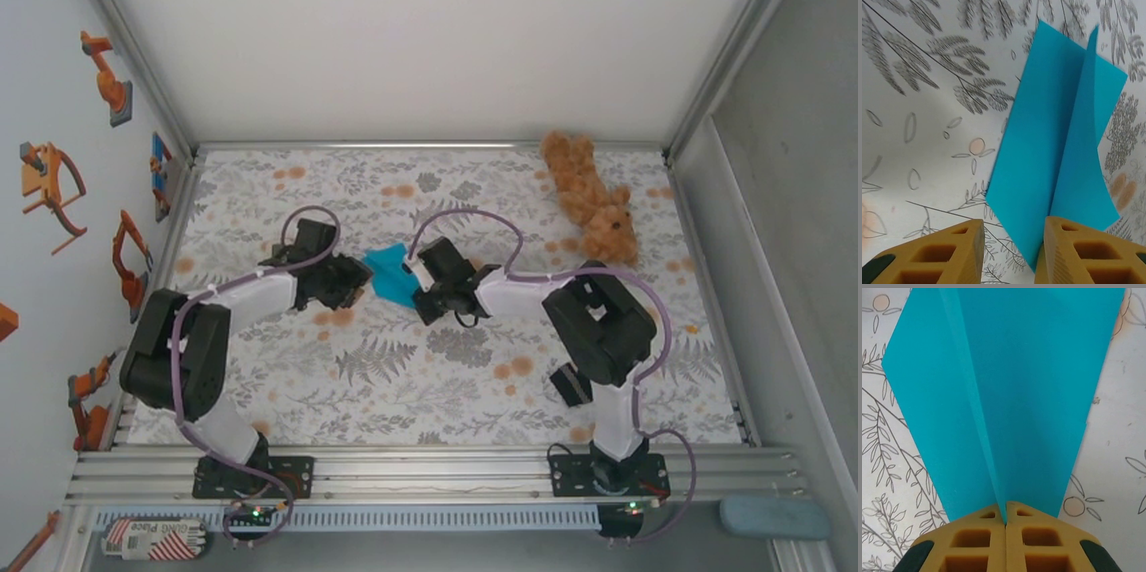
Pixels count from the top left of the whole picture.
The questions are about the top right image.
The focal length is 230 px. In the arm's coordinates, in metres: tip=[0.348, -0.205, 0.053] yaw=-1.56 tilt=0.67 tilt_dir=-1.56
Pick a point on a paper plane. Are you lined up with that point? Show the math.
Paper plane: at (1054, 148)
Where the gripper would land if lowered straight down: (964, 182)
Offset right in the picture ≈ 0.064 m
Offset up in the picture ≈ 0.000 m
Picture right, in the arm's axes = (cos(yaw), sin(yaw)) = (cos(-1.56), sin(-1.56)) = (0.011, -1.000)
Picture up, in the arm's axes = (-sin(yaw), cos(yaw)) = (1.000, 0.011)
Move = offset right × picture right + offset up × picture up = 0.064 × (0.011, -1.000) + 0.000 × (1.000, 0.011) = (0.001, -0.064) m
New position = tip + move = (0.348, -0.205) + (0.001, -0.064) = (0.349, -0.269) m
Length of the move = √(0.001² + (-0.064)²) = 0.064 m
Lined up (within 0.02 m)? 0.064 ≥ 0.02, so no
